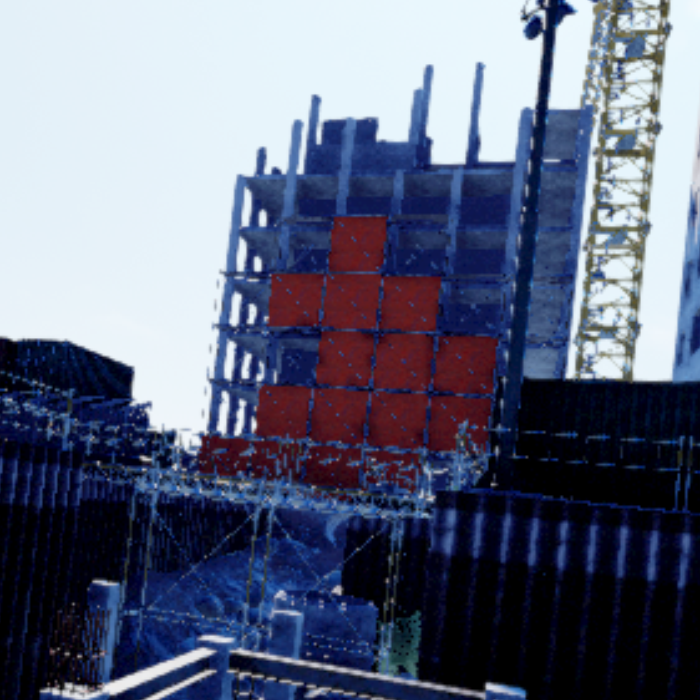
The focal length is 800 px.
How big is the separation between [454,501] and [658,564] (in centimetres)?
369

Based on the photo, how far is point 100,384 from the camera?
3551 cm

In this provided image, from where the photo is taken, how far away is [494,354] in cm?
5423

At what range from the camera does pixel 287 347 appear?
62775mm

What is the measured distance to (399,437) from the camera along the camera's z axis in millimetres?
54148

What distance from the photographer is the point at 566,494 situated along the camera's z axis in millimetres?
16808

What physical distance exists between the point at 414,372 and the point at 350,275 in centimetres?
828

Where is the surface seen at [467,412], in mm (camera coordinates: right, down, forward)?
(7321, 4455, 53719)

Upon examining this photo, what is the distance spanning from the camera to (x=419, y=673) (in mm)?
15154

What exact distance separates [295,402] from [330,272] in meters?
9.34

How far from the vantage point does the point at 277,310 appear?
5773cm

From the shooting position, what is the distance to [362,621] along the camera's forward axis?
24.2m

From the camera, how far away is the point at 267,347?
59336mm

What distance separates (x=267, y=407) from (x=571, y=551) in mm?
42449

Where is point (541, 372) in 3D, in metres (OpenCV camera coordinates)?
(14.08, 2.26, 63.73)

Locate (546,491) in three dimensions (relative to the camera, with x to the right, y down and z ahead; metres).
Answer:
(3.96, 3.05, 16.93)

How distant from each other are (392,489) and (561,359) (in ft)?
96.5

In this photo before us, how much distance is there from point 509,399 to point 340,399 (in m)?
39.3
